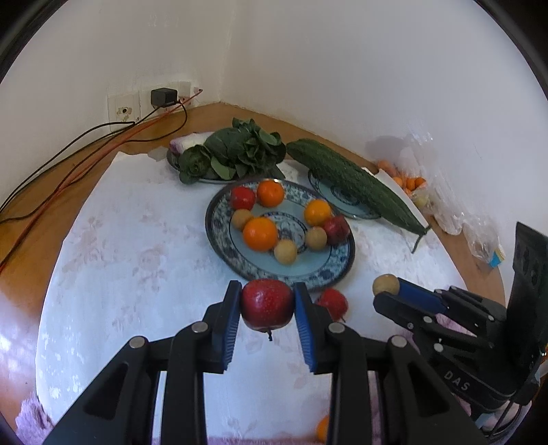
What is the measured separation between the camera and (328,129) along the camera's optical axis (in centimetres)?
53.6

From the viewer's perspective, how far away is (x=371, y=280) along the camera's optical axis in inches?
9.04

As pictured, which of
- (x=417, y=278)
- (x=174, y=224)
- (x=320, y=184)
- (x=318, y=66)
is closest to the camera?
(x=174, y=224)

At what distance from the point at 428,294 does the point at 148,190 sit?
1.110 ft

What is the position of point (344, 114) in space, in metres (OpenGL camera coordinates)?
(0.221, 0.332, -0.485)

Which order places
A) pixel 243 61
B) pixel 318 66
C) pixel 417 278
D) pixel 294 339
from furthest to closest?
pixel 243 61
pixel 318 66
pixel 417 278
pixel 294 339

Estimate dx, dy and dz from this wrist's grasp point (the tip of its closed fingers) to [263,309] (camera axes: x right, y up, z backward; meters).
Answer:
(-0.001, -0.003, 0.031)

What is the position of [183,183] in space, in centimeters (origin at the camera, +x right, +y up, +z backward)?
(-11.5, 7.0, -27.3)

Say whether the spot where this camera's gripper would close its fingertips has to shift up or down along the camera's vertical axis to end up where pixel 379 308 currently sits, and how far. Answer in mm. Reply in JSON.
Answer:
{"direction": "down", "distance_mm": 23}

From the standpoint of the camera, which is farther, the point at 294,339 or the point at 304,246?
the point at 304,246

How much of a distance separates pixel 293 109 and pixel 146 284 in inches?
23.61

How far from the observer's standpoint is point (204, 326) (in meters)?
0.077

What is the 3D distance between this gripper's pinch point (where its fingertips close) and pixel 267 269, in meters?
0.074

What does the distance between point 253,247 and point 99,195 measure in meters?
0.236

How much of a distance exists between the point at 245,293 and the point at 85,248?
0.658 ft

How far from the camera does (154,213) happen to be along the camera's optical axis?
0.743 feet

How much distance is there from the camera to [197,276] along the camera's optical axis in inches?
7.37

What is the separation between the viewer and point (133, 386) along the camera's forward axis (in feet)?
0.139

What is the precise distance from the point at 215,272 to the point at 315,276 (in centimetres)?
10.0

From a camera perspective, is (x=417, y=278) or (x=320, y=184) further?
(x=320, y=184)

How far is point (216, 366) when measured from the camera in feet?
0.215

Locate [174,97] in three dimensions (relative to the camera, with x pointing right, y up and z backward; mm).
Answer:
(-213, 324, -385)

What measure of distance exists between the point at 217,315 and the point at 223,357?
0.074 ft

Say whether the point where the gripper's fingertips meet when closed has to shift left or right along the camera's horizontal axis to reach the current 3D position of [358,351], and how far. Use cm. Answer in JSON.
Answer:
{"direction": "right", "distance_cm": 3.4}

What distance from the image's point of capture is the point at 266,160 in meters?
0.306

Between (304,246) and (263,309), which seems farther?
(304,246)

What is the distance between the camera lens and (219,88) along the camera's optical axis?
0.591 metres
